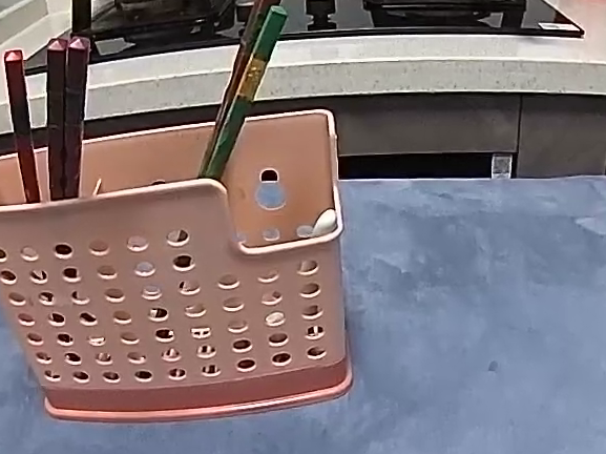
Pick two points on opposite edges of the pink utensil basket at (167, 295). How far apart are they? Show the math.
Actual size ≈ 15.9 cm
Edge pixels: (141, 133), (175, 418)
Size in pixels = √((175 - 141)² + (418 - 133)²) = 287 px
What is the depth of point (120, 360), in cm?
33.8
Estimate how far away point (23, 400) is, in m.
0.38
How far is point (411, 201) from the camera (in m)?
0.52
